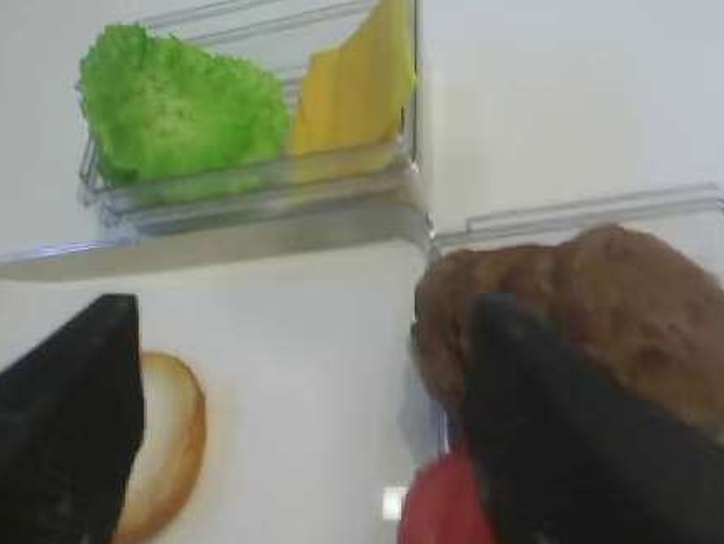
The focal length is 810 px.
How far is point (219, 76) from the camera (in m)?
0.524
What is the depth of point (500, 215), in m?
0.434
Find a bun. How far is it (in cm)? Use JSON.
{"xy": [166, 467], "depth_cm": 40.3}
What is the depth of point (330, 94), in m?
0.480
